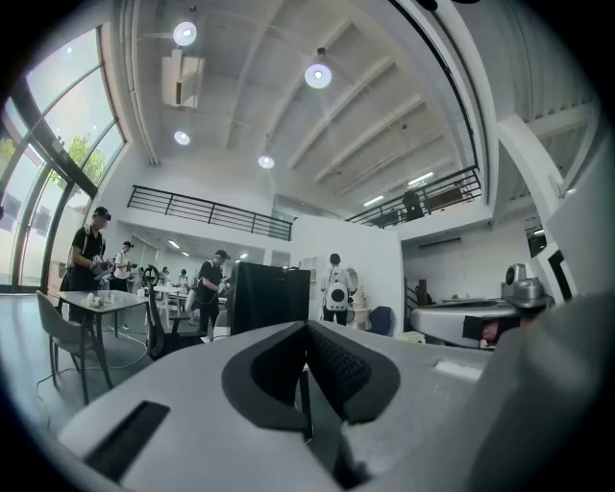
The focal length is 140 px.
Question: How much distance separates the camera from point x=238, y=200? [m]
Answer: 5.18 metres

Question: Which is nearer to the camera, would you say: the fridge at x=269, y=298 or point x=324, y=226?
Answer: the fridge at x=269, y=298

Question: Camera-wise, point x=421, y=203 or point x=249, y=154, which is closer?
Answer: point x=421, y=203

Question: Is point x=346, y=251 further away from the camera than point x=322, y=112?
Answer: no

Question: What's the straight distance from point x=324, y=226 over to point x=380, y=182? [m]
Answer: 4.87 metres

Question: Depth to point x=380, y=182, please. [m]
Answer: 6.59 metres

